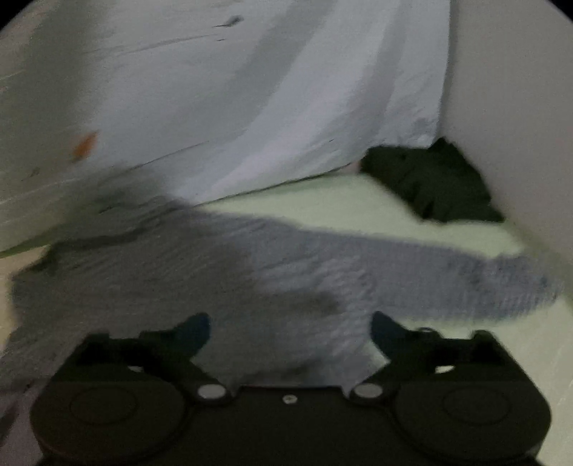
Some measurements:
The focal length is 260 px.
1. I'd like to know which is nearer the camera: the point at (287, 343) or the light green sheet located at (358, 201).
point at (287, 343)
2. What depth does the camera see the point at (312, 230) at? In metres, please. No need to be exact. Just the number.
0.37
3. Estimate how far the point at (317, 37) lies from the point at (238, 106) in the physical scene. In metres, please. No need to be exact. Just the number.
0.19
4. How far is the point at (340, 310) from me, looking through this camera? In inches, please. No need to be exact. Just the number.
10
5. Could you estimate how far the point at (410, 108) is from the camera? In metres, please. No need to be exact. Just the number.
0.52
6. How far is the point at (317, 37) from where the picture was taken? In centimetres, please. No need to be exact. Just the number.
35
